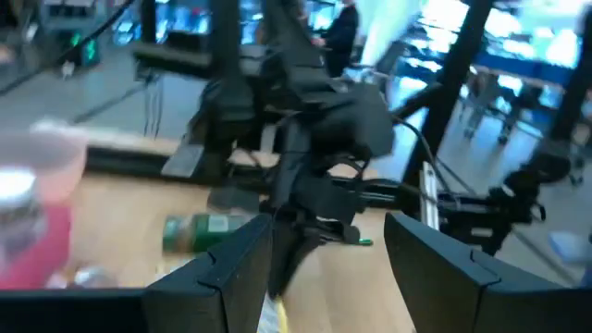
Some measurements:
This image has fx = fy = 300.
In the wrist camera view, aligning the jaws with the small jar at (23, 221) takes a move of 263 mm to the left and 82 mm down.
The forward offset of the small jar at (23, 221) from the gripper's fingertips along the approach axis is 142 mm.
